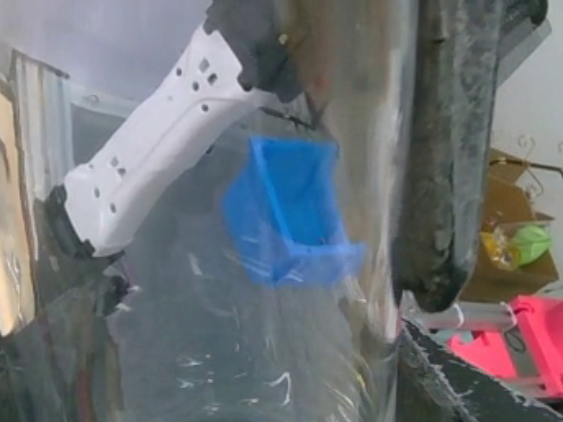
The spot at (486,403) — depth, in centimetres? 9 cm
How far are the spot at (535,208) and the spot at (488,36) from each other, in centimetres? 266 cm
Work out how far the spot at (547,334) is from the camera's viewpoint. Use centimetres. 102 cm
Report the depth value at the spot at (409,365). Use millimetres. 103 mm
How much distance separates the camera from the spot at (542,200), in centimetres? 257 cm
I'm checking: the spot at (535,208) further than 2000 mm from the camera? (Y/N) Y
